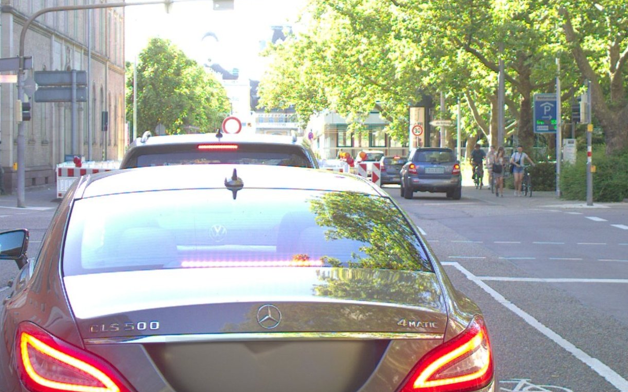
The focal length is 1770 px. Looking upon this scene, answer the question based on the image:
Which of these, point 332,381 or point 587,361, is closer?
point 332,381

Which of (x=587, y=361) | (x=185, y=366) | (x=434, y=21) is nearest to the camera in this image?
(x=185, y=366)

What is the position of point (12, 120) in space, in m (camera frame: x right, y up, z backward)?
(-9.55, 2.38, -56.06)

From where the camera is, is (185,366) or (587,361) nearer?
(185,366)

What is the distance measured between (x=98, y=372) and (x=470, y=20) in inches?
2712

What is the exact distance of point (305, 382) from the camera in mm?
5722

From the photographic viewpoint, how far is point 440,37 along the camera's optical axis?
257 ft

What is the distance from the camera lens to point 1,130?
177 feet

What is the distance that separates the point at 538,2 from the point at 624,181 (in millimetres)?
6125

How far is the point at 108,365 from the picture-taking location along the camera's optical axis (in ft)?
18.7

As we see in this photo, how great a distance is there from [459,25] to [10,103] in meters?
20.2

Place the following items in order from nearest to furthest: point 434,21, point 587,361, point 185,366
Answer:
point 185,366 → point 587,361 → point 434,21

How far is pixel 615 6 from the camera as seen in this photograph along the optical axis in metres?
53.6

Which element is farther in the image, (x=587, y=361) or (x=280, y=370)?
(x=587, y=361)

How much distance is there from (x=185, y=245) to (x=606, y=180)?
146ft

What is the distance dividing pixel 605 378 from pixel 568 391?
783 millimetres

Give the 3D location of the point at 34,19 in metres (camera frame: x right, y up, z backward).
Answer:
(-9.26, 5.82, -58.51)

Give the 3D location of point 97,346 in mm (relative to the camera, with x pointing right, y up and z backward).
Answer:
(-698, -481, -5709)

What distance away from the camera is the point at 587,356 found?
1315 centimetres

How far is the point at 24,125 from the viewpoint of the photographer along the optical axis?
5667 cm

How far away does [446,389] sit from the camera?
19.1 feet

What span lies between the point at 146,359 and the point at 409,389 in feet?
2.79

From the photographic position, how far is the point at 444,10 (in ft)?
217
